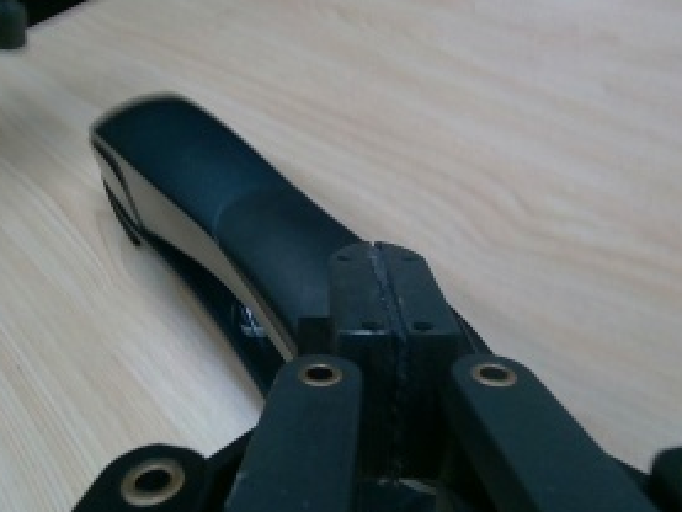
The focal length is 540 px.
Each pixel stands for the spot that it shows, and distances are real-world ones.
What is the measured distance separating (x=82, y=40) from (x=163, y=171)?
31.0 cm

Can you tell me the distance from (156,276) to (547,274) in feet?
0.54

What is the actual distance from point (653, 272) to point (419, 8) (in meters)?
0.26

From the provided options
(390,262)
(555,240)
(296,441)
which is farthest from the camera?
(555,240)

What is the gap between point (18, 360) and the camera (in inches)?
8.43

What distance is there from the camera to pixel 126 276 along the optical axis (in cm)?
23.9

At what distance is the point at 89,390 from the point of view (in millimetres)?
201

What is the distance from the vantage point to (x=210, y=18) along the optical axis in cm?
42.0

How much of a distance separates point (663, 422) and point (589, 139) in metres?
0.15

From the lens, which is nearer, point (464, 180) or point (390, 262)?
point (390, 262)

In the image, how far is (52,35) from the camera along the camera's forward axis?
1.445 feet

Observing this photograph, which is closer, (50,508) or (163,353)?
(50,508)

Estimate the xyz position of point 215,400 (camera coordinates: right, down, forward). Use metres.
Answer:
(-0.046, 0.052, 0.192)

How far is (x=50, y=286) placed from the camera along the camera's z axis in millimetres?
240

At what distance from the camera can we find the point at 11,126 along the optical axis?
34.5 cm

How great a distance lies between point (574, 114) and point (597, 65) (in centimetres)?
5.1

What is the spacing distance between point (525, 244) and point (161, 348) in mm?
154

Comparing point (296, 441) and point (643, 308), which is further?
point (643, 308)

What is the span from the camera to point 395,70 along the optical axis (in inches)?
13.00

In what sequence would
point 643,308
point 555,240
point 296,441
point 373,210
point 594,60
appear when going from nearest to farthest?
point 296,441
point 643,308
point 555,240
point 373,210
point 594,60

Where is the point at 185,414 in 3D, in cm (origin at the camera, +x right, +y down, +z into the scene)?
(-5.6, 5.7, 19.0)

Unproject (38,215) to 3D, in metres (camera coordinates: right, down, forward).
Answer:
(-0.160, -0.022, 0.278)

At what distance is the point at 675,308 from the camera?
19.5cm
